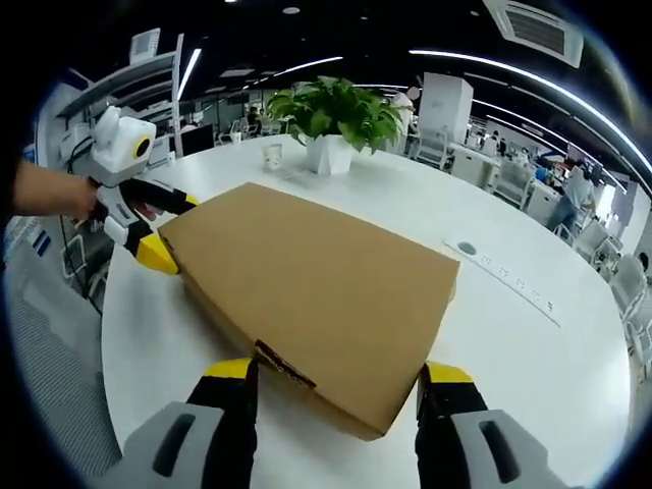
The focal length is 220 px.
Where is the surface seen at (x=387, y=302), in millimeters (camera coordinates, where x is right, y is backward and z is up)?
(31, -125, -24)

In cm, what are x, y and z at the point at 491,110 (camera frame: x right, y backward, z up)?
(433.8, -367.9, 424.2)

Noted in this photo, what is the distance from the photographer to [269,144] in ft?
3.654

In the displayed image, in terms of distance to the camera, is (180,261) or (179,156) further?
(179,156)

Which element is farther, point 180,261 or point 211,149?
point 211,149

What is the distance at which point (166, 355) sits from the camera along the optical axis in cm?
16.4

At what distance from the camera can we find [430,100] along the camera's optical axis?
12.062ft

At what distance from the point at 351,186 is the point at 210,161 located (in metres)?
0.760

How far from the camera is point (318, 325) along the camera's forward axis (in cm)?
11.1

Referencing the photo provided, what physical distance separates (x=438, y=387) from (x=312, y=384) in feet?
0.186

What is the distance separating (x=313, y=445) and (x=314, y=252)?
0.518ft

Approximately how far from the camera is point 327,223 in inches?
7.38

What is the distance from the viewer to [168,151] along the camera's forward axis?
1363 millimetres

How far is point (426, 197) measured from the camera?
539mm

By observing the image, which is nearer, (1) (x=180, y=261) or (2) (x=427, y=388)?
(2) (x=427, y=388)

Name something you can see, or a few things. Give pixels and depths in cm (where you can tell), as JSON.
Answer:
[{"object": "plant", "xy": [336, 117], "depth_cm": 47.0}, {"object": "round cable port", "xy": [467, 249]}, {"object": "socket strip", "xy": [521, 283], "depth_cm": 28.9}, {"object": "small white cup", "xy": [272, 156], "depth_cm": 61.7}, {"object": "box", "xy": [316, 295], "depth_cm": 12.6}]

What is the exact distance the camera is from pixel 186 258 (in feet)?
0.482

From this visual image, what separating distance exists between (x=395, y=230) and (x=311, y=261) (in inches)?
10.70
